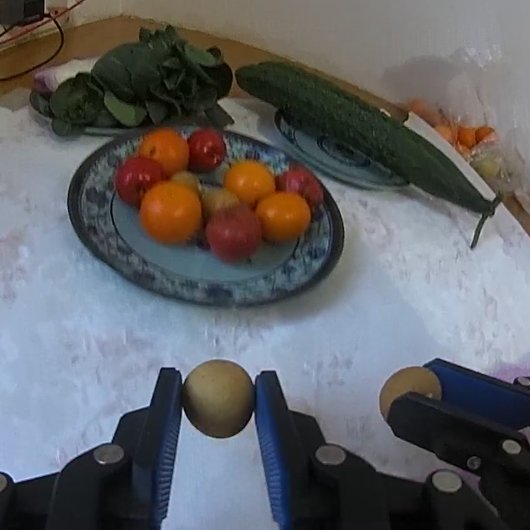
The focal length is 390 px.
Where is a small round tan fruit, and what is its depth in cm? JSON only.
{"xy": [218, 398], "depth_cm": 11.0}
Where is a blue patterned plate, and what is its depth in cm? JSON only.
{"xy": [205, 284], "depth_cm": 20.8}
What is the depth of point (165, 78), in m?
0.283
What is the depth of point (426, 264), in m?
0.265
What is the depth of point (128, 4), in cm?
60.9
